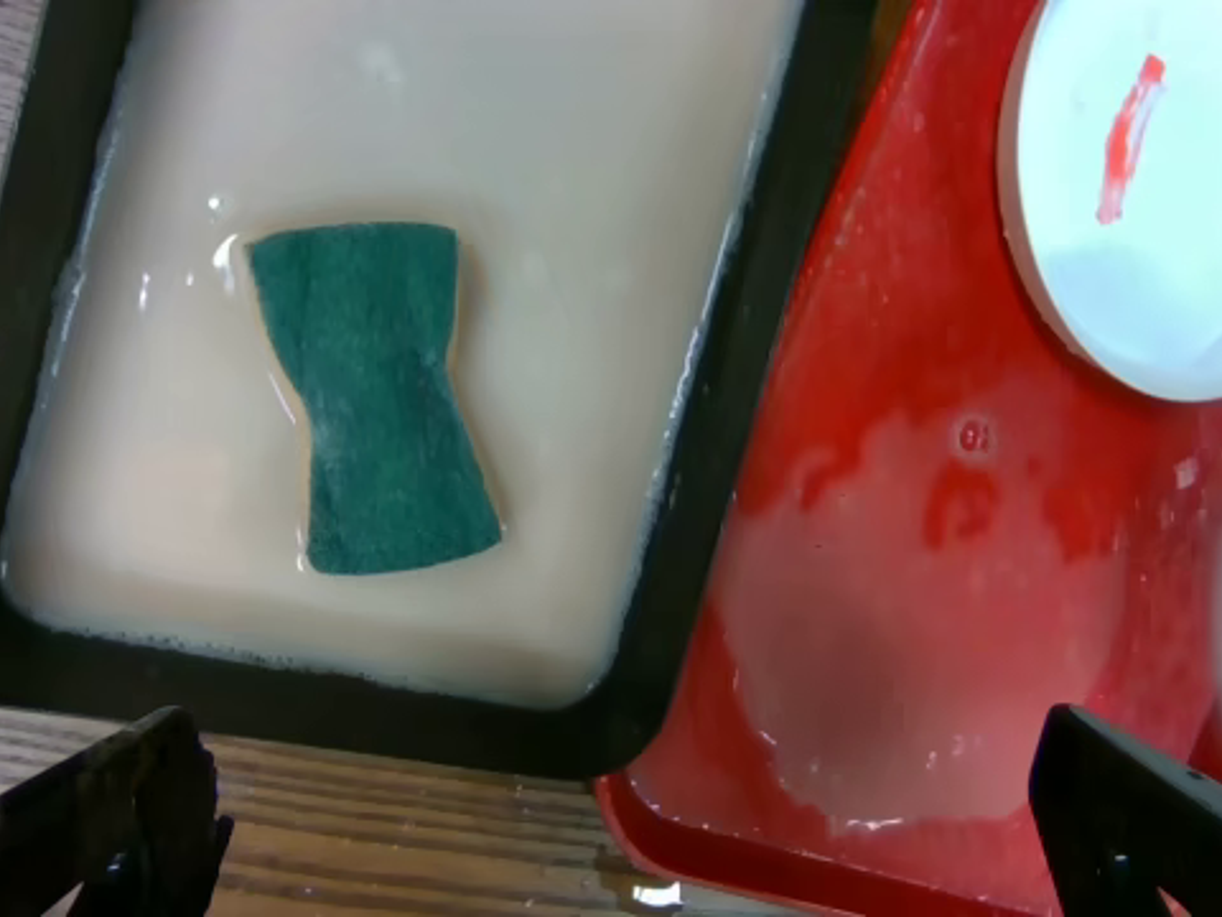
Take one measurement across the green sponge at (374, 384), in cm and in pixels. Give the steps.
True span ≈ 9.8 cm
Endpoints: (350, 225), (402, 568)
Span in pixels = √((402 - 350)² + (568 - 225)²) = 347 px
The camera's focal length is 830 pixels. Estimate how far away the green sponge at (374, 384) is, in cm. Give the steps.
Depth = focal length × true span / span in pixels = 830 × 9.8 / 347 = 23.4 cm
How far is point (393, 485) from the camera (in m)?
0.238
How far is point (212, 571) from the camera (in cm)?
22.8
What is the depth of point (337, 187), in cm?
22.6
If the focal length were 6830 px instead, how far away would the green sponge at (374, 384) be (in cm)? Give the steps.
Depth = focal length × true span / span in pixels = 6830 × 9.8 / 347 = 192.9 cm
